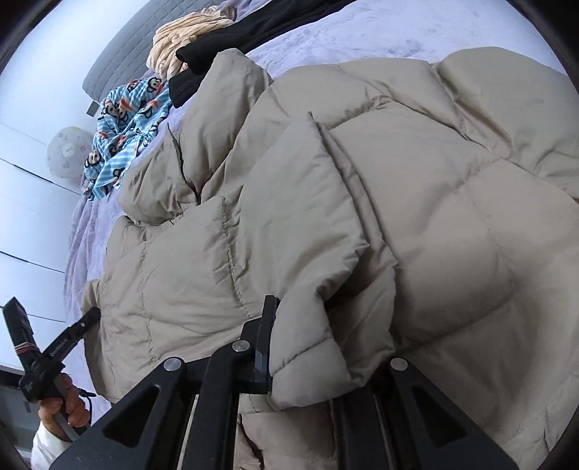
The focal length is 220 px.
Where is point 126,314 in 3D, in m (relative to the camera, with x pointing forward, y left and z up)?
(0.168, 0.151, -0.063)

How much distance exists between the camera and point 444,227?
7.6 centimetres

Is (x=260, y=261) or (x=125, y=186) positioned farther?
(x=125, y=186)

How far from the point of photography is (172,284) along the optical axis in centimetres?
14.3

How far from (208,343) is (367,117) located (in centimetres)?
16.3

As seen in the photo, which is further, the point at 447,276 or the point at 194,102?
the point at 194,102

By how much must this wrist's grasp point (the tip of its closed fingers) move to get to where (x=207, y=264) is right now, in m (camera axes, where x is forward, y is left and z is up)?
(0.003, 0.048, 0.027)

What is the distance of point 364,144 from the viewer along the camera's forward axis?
103 millimetres

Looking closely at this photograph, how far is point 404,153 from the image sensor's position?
0.296 ft

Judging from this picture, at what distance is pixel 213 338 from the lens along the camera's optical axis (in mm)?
124

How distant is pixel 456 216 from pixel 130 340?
256 millimetres

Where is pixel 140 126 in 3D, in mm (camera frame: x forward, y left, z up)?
(379, 330, 279)

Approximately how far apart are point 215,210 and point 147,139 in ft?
1.241

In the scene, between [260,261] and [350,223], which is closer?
[350,223]

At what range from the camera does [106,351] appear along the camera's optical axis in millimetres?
193

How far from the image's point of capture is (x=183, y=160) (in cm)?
17.4

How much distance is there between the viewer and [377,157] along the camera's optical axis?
0.098 meters

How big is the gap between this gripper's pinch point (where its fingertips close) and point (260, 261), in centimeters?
3.4

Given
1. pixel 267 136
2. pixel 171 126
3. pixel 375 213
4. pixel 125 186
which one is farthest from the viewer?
pixel 171 126

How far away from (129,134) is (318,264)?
635 mm

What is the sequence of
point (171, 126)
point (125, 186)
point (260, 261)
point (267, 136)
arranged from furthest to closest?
point (171, 126), point (125, 186), point (267, 136), point (260, 261)

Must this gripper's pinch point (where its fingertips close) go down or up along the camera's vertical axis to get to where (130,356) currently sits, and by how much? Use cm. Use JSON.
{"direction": "down", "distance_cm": 6.8}

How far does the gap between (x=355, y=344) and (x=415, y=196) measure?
0.067m

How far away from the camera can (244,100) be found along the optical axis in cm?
14.6

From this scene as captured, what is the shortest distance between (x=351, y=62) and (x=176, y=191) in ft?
0.615

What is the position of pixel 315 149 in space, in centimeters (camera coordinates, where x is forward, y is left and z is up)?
(9.9, -1.5, 4.7)

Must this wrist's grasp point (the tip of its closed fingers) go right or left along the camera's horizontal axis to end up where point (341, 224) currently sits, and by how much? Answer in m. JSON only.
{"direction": "right", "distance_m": 0.022}
